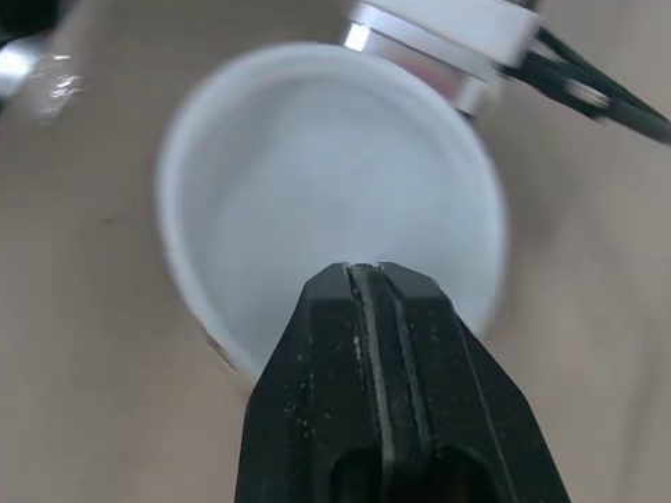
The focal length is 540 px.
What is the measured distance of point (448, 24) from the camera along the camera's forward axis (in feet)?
0.429

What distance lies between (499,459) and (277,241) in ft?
0.208

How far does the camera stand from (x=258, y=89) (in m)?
0.097

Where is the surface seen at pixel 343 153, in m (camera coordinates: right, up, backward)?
(0.002, 0.020, -0.110)

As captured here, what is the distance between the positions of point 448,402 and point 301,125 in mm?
64

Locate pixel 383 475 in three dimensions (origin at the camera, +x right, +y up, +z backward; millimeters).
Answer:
(5, -24, -58)

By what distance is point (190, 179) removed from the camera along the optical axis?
3.79 inches

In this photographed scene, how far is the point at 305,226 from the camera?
0.112 m

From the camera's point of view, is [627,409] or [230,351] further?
[627,409]

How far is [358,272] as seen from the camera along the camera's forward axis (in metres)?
0.091

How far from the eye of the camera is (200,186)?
0.324 feet

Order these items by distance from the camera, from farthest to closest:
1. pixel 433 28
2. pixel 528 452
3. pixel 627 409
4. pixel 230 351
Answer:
pixel 627 409
pixel 433 28
pixel 230 351
pixel 528 452

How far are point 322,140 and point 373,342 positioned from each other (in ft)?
0.174

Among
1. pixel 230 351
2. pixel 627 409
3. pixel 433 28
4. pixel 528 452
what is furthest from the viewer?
pixel 627 409

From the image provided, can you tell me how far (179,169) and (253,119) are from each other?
0.017 meters

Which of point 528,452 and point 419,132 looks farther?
point 419,132

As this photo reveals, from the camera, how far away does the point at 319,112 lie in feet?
0.347

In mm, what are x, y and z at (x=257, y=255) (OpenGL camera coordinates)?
(-15, -1, -106)

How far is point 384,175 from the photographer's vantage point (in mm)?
114

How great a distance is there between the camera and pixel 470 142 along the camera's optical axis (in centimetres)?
10.8

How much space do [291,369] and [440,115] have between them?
64mm

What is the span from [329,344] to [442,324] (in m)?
0.015

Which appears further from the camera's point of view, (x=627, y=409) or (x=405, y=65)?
(x=627, y=409)
